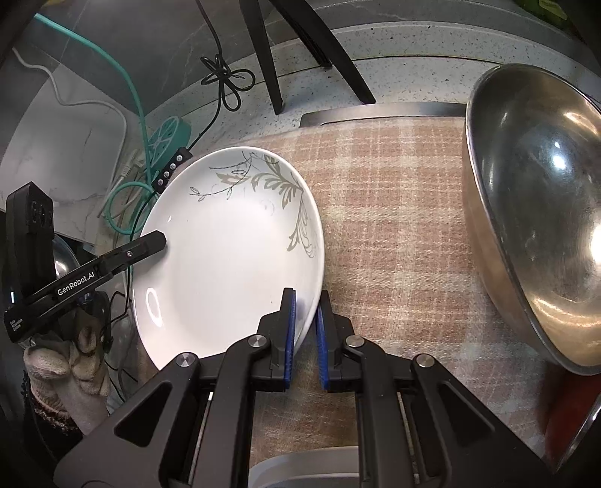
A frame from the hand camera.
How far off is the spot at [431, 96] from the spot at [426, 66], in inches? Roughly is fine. 2 inches
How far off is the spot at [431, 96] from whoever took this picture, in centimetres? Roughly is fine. 17 centimetres
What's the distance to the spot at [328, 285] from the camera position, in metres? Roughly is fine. 0.13 metres
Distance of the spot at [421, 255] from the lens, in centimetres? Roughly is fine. 12 centimetres
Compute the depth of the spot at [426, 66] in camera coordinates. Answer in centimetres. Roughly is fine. 18 centimetres
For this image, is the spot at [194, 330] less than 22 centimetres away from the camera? yes
